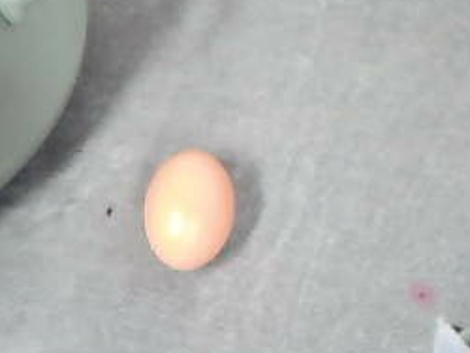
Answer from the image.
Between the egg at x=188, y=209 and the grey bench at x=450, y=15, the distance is 18 cm.
